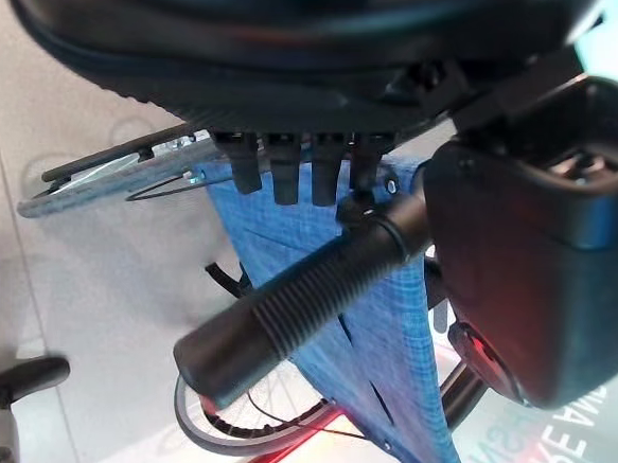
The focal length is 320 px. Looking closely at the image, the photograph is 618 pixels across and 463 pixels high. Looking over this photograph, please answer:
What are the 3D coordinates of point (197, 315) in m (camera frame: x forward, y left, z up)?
(0.859, 0.299, -0.221)

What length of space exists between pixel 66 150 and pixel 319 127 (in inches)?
30.09

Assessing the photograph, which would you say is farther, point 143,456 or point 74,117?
point 143,456

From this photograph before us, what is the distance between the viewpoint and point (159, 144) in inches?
13.33

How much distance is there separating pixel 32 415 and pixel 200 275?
17.00 inches

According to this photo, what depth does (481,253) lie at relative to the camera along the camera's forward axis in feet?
0.23

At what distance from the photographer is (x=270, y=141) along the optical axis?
105 millimetres

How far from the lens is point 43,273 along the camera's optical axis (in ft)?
2.11

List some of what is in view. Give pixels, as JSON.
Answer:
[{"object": "ribbed grip", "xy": [300, 302]}]

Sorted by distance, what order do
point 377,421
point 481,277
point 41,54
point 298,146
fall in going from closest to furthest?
point 481,277 → point 298,146 → point 377,421 → point 41,54

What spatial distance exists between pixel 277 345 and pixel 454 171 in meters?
0.06

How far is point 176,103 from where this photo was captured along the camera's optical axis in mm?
61

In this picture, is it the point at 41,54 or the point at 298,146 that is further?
the point at 41,54

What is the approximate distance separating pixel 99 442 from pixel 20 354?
0.28 m

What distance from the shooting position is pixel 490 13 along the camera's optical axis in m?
0.05

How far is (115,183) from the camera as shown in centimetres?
30.7

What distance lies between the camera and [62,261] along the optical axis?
0.66 metres

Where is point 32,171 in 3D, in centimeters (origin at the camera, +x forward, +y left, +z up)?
(61.5, 52.3, 11.5)
